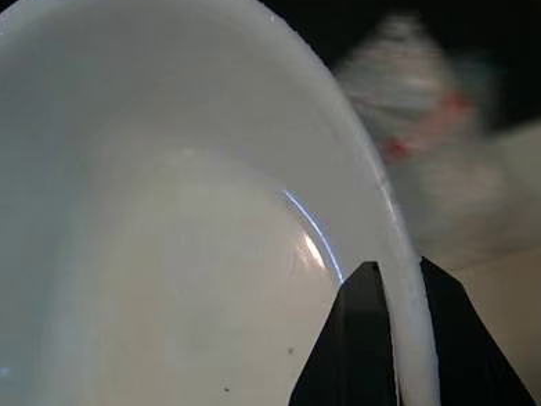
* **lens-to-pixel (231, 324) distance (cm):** 13.3
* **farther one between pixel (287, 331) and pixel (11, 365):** pixel (11, 365)
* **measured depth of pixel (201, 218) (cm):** 13.8
